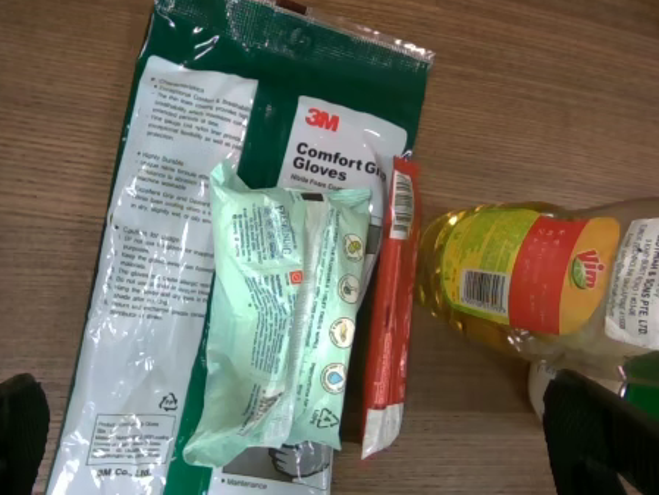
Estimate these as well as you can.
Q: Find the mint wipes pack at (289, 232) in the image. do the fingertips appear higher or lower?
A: Lower
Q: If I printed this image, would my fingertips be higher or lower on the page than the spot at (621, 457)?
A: Higher
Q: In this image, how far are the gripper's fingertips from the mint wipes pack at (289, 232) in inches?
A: Roughly 4.1 inches
